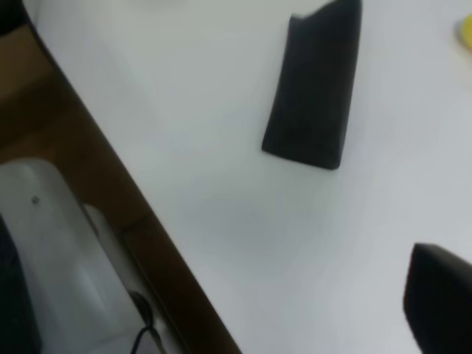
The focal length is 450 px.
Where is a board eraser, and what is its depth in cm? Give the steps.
Location: (305, 132)
Edges: (281, 72), (353, 86)
Span in pixels = sqrt((353 - 281)^2 + (86 - 72)^2) = 73 px
Actual span ≈ 6.7 cm
Distance from the camera = focal length * actual span / span in pixels = 450 * 6.7 / 73 = 41.3 cm
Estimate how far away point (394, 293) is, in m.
0.342
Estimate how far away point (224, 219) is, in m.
0.374
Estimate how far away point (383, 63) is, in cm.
42.5
